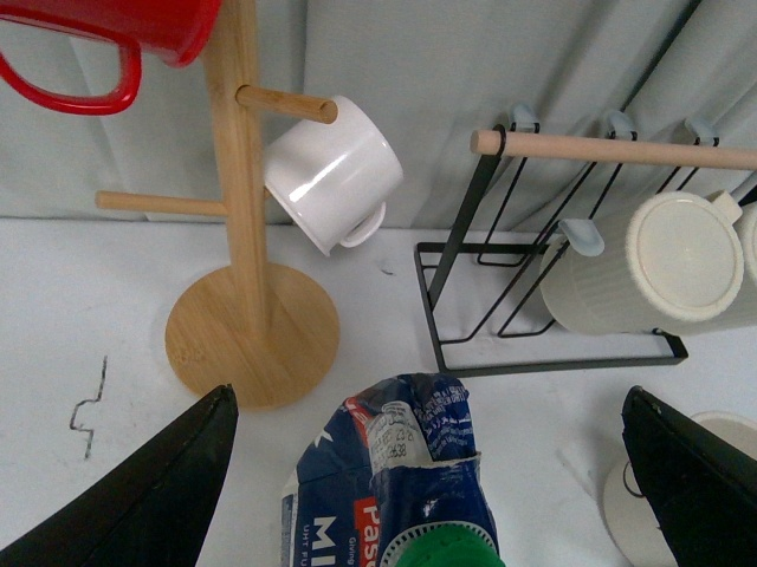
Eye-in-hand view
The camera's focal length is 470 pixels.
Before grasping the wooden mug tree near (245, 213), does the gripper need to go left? yes
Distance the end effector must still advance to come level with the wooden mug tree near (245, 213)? 15.3 centimeters
